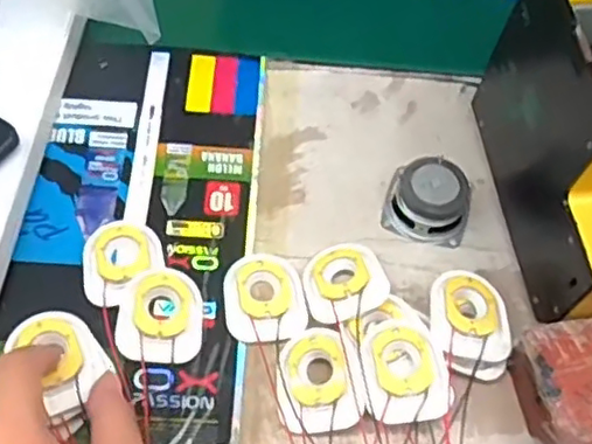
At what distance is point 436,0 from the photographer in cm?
64.2

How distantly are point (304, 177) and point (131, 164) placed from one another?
0.392ft

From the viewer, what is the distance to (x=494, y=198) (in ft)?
1.583

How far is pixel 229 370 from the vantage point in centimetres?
41.7

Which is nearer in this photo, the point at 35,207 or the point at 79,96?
the point at 35,207

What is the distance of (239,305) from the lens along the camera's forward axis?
1.419 feet

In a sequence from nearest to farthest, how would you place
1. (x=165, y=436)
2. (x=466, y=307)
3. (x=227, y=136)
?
(x=165, y=436) → (x=466, y=307) → (x=227, y=136)

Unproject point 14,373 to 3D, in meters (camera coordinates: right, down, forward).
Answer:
(-0.133, 0.071, 0.334)

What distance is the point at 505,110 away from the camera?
465 millimetres

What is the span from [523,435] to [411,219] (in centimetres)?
14.8

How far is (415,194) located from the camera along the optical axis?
1.508ft

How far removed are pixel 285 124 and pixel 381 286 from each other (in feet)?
0.492

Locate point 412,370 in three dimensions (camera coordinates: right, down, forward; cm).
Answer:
(6.7, 8.5, 40.7)

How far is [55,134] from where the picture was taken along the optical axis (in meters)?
0.492

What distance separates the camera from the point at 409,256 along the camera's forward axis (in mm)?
466

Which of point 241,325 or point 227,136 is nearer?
point 241,325

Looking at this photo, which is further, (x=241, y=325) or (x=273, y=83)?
(x=273, y=83)

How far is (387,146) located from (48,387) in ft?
0.910

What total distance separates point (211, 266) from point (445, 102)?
214 millimetres

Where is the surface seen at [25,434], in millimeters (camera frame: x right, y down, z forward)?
(-118, 92, 308)

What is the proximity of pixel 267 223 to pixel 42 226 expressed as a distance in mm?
146

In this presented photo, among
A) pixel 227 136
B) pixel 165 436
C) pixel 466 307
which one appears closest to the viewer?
pixel 165 436

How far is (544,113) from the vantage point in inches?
16.89
